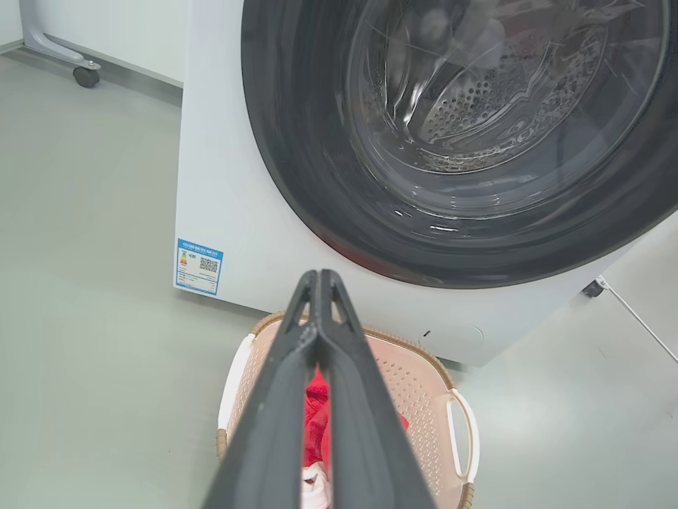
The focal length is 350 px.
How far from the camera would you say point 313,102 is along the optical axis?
350 mm

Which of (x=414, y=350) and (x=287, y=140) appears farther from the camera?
(x=414, y=350)

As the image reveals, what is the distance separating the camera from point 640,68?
0.337 meters

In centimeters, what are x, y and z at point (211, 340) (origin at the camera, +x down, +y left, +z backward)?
(14.3, 21.2, -55.5)

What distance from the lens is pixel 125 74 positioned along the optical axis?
1.032 metres

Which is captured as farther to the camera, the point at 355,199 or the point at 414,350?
the point at 414,350

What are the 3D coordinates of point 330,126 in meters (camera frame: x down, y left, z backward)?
(-0.134, 0.010, -0.369)

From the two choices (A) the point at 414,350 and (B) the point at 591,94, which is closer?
(B) the point at 591,94

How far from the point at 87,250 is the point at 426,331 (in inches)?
24.34

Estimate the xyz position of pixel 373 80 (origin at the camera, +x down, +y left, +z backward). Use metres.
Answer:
(-0.179, -0.035, -0.363)

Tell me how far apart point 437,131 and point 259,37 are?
0.220 metres

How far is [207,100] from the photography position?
358mm

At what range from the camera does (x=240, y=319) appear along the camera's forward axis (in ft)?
1.979

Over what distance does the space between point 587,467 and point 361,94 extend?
33.05 inches

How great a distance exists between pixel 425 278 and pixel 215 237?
0.298 m

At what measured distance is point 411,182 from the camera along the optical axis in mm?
428

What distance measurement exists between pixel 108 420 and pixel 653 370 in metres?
1.431

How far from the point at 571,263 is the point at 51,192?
2.910 feet

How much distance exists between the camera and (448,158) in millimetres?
431

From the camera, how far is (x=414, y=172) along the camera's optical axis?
42.6 centimetres

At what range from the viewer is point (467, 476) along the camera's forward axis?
39.4 centimetres
